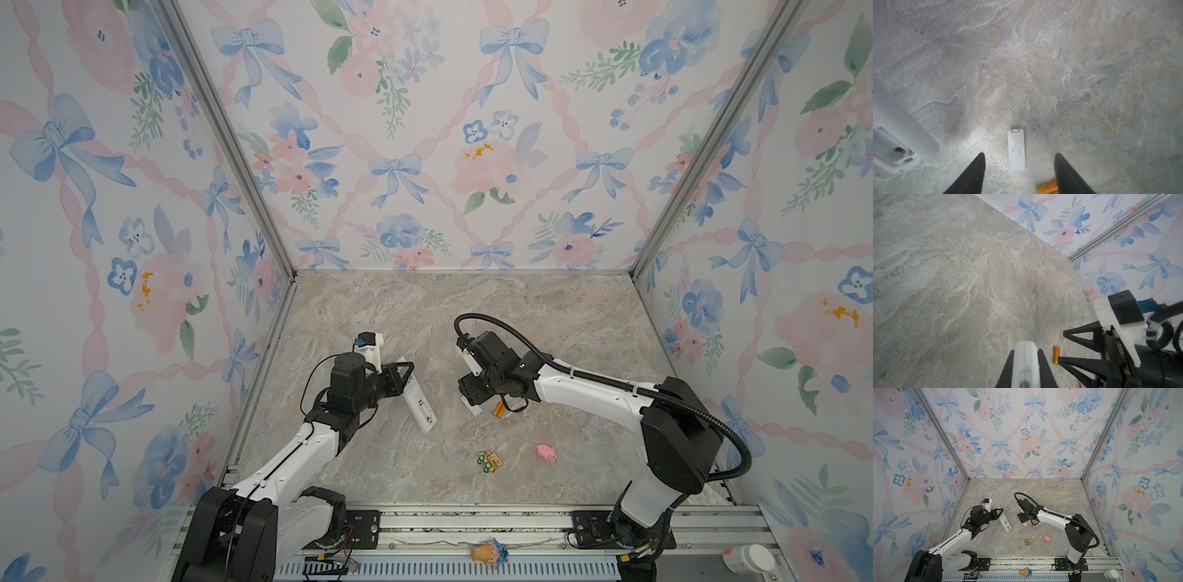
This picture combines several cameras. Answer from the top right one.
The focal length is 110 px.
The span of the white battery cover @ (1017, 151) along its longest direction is 62 mm.
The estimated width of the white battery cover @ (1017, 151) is 25 mm.
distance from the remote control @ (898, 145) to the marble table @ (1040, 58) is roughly 198 mm
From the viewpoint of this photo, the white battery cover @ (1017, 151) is 163 mm away.
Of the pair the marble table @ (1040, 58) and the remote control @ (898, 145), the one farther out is the marble table.
